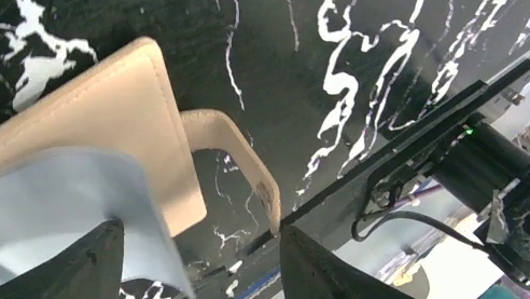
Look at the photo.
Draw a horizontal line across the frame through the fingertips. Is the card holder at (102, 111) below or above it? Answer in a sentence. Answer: The card holder at (102, 111) appears above the fingertips in the frame.
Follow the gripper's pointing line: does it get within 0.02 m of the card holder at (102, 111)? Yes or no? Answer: no
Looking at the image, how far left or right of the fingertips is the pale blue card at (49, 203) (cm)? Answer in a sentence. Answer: Taken left-right from the claw, the pale blue card at (49, 203) is located 4.4 cm left.
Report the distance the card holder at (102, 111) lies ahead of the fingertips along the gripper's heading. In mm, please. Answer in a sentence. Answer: The remaining forward travel before the fingers are even with the card holder at (102, 111) is 12 mm.
